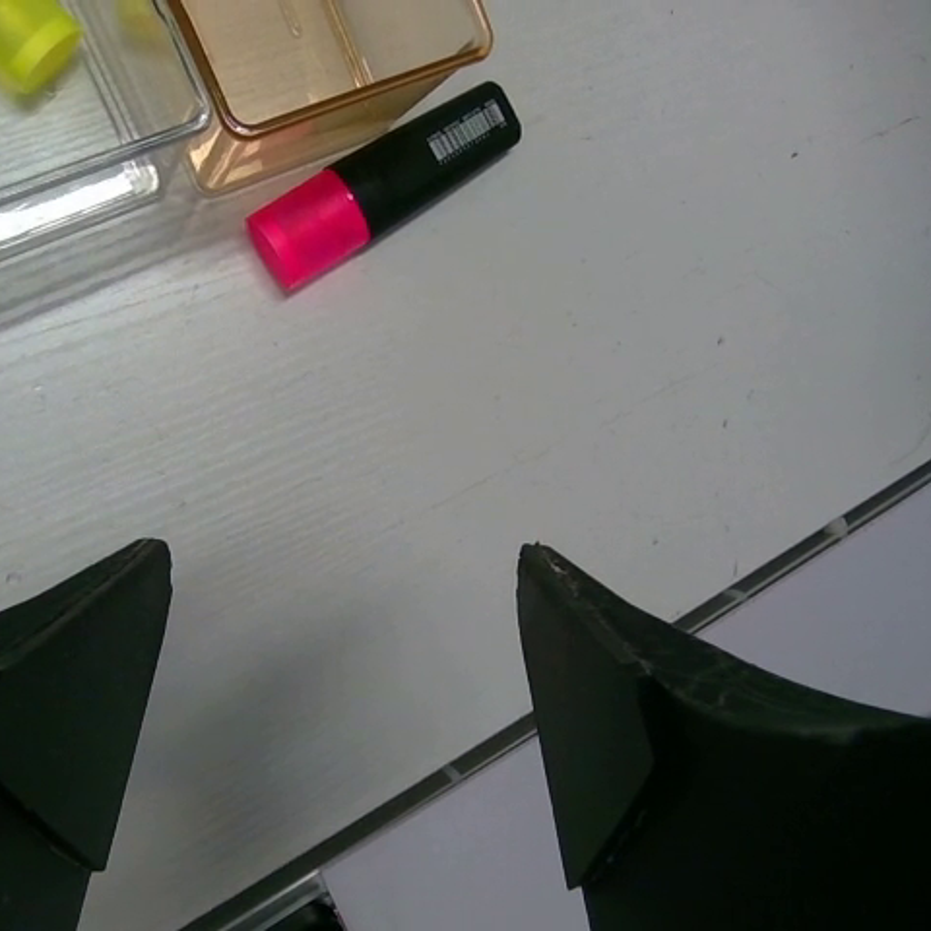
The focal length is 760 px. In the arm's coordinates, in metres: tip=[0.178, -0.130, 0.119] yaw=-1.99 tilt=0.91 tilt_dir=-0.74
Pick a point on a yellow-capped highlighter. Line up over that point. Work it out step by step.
Yellow-capped highlighter: pixel (4, 33)
Where the gripper would land: (228, 511)
Gap right in the image ≈ -0.065 m
Gap up in the image ≈ 0.134 m
Image right, in the arm's axes = (cos(yaw), sin(yaw)) = (cos(-1.99), sin(-1.99)) = (-0.407, -0.913)
Image up, in the arm's axes = (-sin(yaw), cos(yaw)) = (0.913, -0.407)
Move = gap right × image right + gap up × image up = -0.065 × (-0.407, -0.913) + 0.134 × (0.913, -0.407) = (0.149, 0.005) m
Goal = tip + move = (0.178, -0.130) + (0.149, 0.005) = (0.327, -0.125) m
Distance to move = √(0.149² + 0.005²) = 0.149 m
Lined up before the move (within 0.02 m)? 0.149 ≥ 0.02, so no
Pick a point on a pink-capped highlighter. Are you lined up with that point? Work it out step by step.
Pink-capped highlighter: pixel (379, 185)
Where the gripper would land: (228, 511)
Gap right in the image ≈ 0.045 m
Gap up in the image ≈ 0.106 m
Image right, in the arm's axes = (cos(yaw), sin(yaw)) = (cos(-1.99), sin(-1.99)) = (-0.407, -0.913)
Image up, in the arm's axes = (-sin(yaw), cos(yaw)) = (0.913, -0.407)
Move = gap right × image right + gap up × image up = 0.045 × (-0.407, -0.913) + 0.106 × (0.913, -0.407) = (0.078, -0.084) m
Goal = tip + move = (0.178, -0.130) + (0.078, -0.084) = (0.256, -0.214) m
Distance to move = √(0.078² + (-0.084)²) = 0.115 m
Lined up (within 0.02 m)? 0.115 ≥ 0.02, so no
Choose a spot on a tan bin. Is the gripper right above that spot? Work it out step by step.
Tan bin: pixel (324, 61)
Where the gripper would land: (228, 511)
Gap right in the image ≈ 0.031 m
Gap up in the image ≈ 0.151 m
Image right, in the arm's axes = (cos(yaw), sin(yaw)) = (cos(-1.99), sin(-1.99)) = (-0.407, -0.913)
Image up, in the arm's axes = (-sin(yaw), cos(yaw)) = (0.913, -0.407)
Move = gap right × image right + gap up × image up = 0.031 × (-0.407, -0.913) + 0.151 × (0.913, -0.407) = (0.125, -0.090) m
Goal = tip + move = (0.178, -0.130) + (0.125, -0.090) = (0.303, -0.220) m
Distance to move = √(0.125² + (-0.090)²) = 0.154 m
Lined up (within 0.02 m)? 0.154 ≥ 0.02, so no
